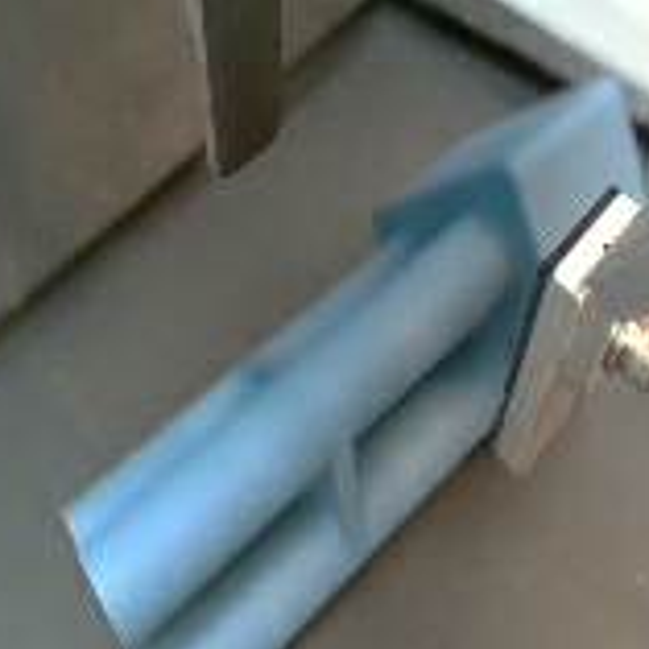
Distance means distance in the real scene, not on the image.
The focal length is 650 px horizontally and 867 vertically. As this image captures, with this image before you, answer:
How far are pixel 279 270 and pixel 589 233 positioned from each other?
12.3 cm

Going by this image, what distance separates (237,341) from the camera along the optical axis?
0.207 meters

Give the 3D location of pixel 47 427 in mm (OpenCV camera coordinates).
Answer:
(-81, 23, 188)

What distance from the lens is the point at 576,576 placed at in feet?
0.558

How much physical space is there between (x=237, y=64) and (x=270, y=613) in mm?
95

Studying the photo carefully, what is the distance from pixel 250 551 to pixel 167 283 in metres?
0.093

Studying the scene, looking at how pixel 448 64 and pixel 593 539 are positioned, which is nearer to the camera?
pixel 593 539

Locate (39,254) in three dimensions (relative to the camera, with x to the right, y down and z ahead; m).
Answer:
(-0.090, -0.016, 0.206)

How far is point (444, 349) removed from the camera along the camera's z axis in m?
0.151

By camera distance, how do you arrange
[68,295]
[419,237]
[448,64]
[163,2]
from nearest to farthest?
[419,237] < [68,295] < [163,2] < [448,64]

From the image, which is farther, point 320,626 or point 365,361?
point 320,626

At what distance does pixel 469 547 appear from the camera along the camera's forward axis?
0.173 m

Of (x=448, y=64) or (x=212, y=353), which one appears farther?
(x=448, y=64)

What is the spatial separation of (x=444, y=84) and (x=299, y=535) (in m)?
0.181

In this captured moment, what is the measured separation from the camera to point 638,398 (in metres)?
0.201

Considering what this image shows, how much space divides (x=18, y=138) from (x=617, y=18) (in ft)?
0.611

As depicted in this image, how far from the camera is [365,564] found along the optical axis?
0.558ft

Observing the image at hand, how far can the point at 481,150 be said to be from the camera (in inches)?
6.93

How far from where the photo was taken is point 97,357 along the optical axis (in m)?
0.202

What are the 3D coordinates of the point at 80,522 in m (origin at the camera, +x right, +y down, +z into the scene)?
(-0.055, 0.034, 0.144)

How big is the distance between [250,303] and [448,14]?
0.146 metres

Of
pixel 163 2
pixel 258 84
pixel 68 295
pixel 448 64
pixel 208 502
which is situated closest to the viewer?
pixel 208 502

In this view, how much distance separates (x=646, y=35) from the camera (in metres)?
0.065
